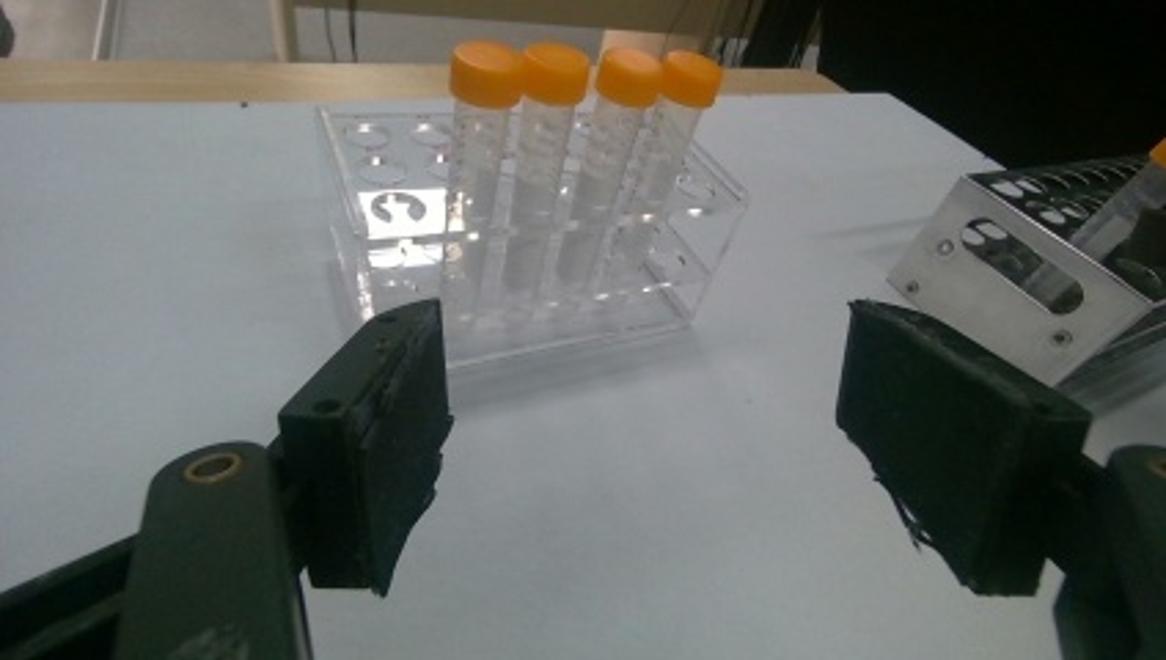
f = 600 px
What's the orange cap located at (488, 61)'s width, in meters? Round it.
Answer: about 0.02 m
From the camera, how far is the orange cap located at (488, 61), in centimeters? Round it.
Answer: about 16 cm
